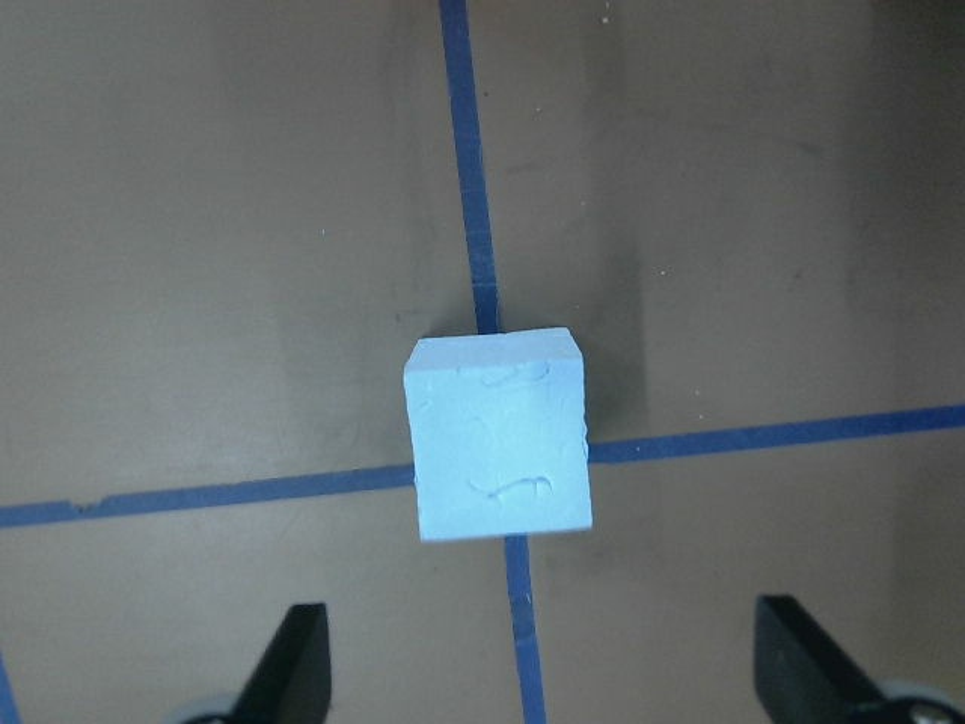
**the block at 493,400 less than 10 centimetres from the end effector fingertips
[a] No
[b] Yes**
b

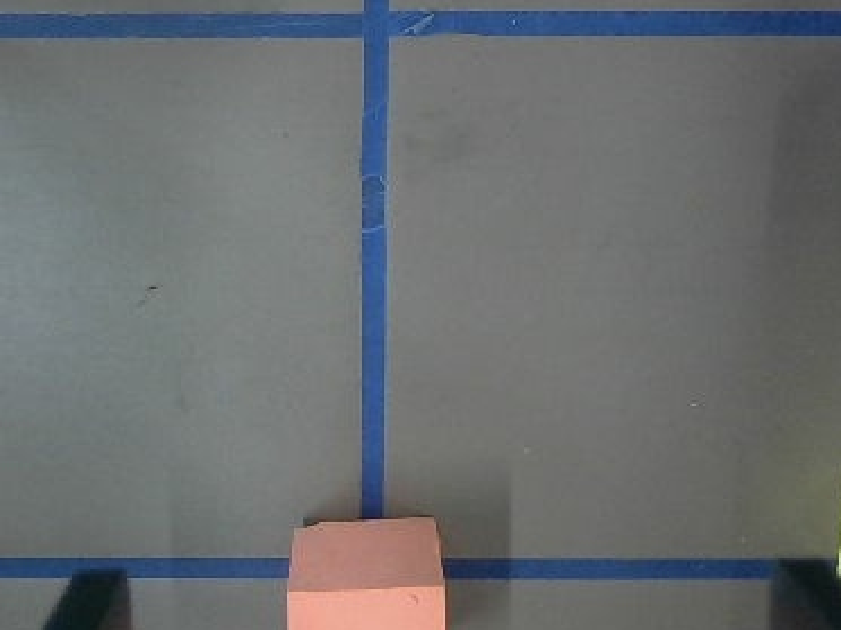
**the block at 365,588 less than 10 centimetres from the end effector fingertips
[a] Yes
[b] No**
b

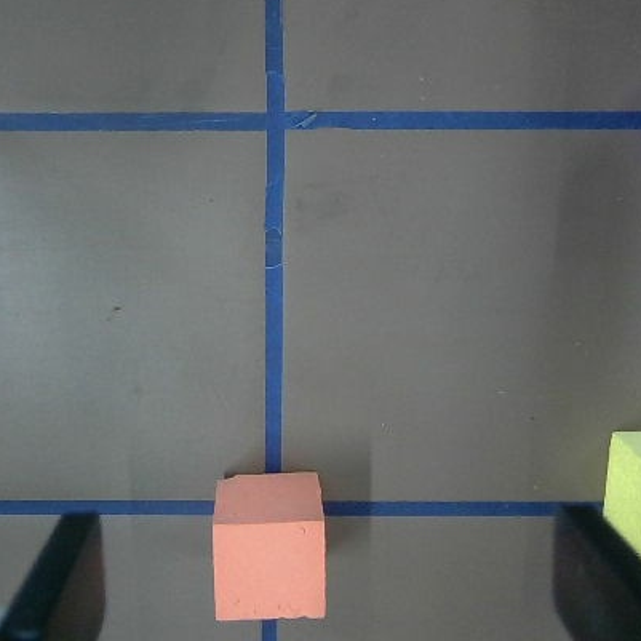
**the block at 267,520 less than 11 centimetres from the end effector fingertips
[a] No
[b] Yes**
a

